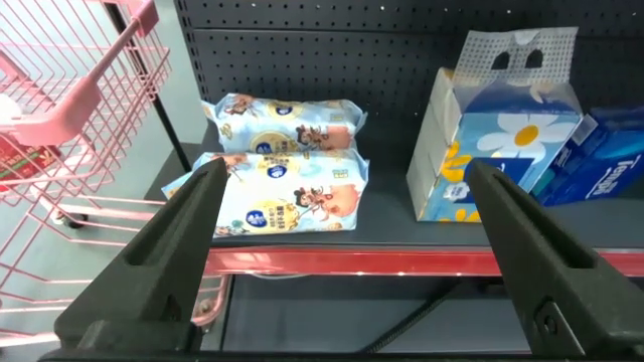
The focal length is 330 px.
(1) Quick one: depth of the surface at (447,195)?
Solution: Roughly 17.5 inches.
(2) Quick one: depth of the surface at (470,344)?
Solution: Roughly 30.4 inches.
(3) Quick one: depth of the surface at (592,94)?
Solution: Roughly 23.6 inches.
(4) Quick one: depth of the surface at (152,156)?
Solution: Roughly 48.6 inches.
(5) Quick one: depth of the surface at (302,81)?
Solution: Roughly 23.8 inches.
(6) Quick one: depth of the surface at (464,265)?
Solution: Roughly 18.9 inches.
